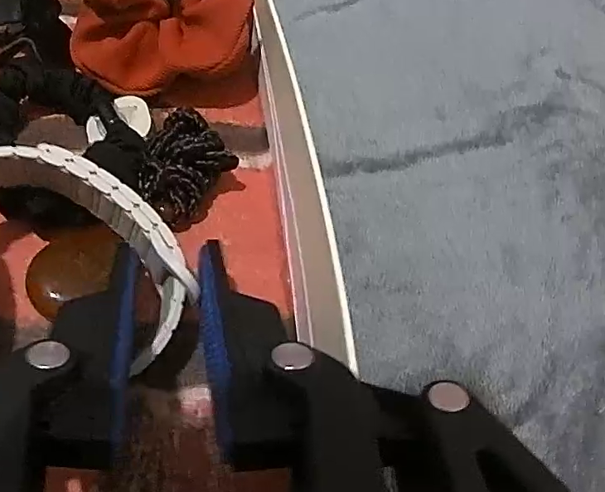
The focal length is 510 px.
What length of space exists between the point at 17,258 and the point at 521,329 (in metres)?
0.154

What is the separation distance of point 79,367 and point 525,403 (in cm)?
12.2

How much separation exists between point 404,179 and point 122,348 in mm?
123

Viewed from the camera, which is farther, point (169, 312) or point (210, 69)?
point (210, 69)

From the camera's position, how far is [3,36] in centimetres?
15.0

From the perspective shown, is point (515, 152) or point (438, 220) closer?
point (438, 220)

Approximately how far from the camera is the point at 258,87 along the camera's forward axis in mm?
188

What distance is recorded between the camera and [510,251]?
16.5 cm

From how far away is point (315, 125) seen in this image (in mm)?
186

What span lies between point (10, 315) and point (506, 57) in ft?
0.763

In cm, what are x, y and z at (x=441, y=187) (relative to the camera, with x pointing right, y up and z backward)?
(5.0, 1.8, -17.7)

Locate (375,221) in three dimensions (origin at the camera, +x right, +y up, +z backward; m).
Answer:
(0.024, 0.007, -0.165)

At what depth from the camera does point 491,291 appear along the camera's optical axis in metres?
0.156

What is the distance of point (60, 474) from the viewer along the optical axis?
10.8cm

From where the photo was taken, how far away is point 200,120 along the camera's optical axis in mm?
149

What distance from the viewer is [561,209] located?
0.177m

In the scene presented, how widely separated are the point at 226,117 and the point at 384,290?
0.273 feet

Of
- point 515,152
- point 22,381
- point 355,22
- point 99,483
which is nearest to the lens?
point 22,381

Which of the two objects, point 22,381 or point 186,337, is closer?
point 22,381

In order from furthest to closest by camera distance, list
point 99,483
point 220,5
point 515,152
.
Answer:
point 515,152
point 220,5
point 99,483

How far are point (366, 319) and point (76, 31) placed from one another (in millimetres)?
143

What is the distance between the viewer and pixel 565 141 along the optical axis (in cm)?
19.7

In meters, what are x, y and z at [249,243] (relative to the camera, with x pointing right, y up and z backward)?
(-0.016, 0.001, -0.153)
